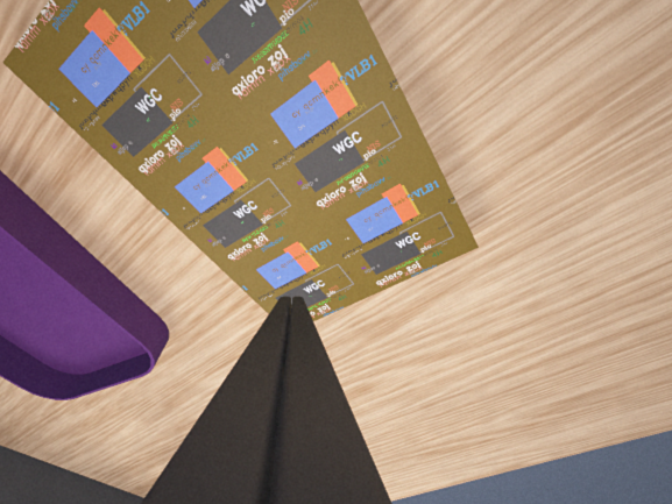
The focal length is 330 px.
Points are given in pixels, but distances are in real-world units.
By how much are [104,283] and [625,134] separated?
1.033 feet

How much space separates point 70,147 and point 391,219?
7.09 inches

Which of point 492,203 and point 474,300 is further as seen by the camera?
point 474,300

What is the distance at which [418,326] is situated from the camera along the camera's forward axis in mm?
252

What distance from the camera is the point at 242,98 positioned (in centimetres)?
15.0

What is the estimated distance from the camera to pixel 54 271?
0.627ft

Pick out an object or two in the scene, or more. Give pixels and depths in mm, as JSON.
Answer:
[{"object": "book", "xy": [252, 127], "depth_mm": 158}, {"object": "tray", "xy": [30, 302], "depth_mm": 239}]

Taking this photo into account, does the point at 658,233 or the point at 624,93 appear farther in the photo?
the point at 658,233

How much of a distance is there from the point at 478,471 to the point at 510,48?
0.436 metres

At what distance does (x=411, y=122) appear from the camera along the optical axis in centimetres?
15.6

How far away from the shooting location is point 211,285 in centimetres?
23.1

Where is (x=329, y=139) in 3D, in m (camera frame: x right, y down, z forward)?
(-0.003, -0.055, 0.161)

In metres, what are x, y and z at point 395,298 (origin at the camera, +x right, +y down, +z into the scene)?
(0.042, 0.033, 0.236)

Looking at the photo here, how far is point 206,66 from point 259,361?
129 millimetres

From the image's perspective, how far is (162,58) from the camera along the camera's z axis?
14.1 cm

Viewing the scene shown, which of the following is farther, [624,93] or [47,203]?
[47,203]

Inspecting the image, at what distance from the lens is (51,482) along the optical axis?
0.401 metres

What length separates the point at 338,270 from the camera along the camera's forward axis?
0.207m
